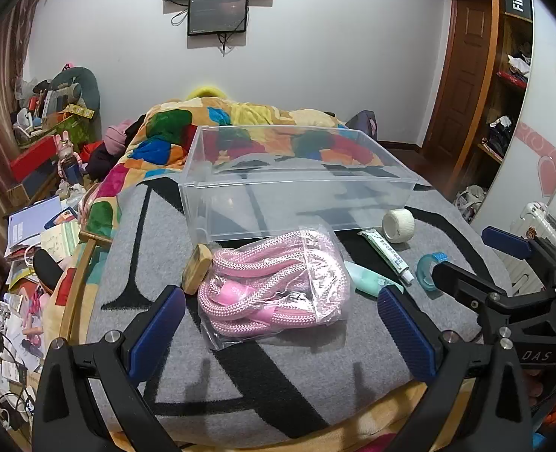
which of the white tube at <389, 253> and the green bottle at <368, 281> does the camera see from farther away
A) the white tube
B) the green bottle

A

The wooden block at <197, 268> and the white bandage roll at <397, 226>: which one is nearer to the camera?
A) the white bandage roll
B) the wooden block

B

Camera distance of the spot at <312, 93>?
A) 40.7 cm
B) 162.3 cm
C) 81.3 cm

B

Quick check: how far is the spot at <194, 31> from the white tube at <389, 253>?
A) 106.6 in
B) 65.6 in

B

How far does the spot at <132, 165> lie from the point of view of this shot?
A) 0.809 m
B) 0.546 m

B

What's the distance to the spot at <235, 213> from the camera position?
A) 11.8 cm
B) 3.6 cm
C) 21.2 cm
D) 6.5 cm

C

